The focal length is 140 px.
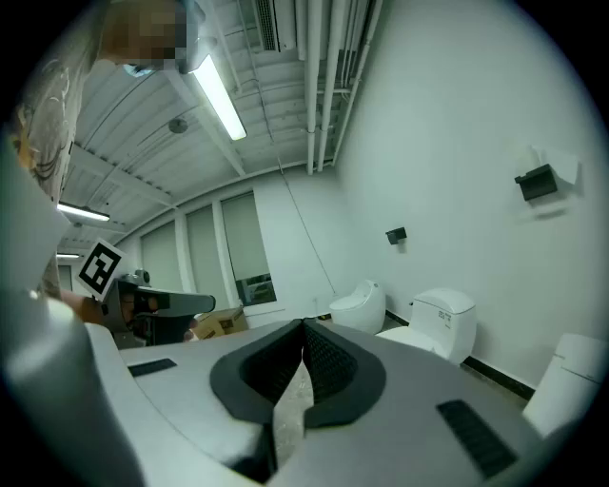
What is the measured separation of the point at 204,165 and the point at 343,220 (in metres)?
2.57

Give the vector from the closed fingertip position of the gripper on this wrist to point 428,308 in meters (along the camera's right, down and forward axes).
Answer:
(0.736, 0.321, 0.533)

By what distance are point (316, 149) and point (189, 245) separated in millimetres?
3097

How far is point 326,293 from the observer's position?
7.351ft

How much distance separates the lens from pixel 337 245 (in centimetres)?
231.8

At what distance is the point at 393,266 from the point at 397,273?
8.8cm

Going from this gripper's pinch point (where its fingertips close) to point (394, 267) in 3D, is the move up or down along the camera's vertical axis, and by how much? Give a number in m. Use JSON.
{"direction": "down", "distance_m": 0.203}

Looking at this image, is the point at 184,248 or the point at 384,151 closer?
the point at 384,151

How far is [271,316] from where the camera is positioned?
2236 millimetres

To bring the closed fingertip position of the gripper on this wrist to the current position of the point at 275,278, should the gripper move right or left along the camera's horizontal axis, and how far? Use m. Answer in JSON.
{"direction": "left", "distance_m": 0.468}

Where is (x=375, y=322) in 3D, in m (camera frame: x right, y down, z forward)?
(0.809, 0.888, 1.412)

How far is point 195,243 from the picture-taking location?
247.9cm

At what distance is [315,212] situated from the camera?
94.88 inches

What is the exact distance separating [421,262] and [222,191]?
3.25 m

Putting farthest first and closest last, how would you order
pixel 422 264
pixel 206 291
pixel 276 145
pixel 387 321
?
pixel 206 291
pixel 276 145
pixel 387 321
pixel 422 264

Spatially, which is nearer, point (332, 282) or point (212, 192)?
point (332, 282)

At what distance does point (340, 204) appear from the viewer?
240.0 cm

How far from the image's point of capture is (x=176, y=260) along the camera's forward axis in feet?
7.86

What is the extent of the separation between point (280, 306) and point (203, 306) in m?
2.30

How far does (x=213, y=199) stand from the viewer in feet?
8.18

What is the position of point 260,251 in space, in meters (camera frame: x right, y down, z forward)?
(-0.771, 0.116, 2.440)

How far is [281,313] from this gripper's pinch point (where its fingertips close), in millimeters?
2422

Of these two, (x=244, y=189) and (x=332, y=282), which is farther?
(x=244, y=189)

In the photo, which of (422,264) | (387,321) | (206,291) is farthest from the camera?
(206,291)

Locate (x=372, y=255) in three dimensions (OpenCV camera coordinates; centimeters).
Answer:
(97.3, 14.9, 192.2)

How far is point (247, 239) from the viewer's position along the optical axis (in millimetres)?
2478

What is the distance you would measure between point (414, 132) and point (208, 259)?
3.29 m
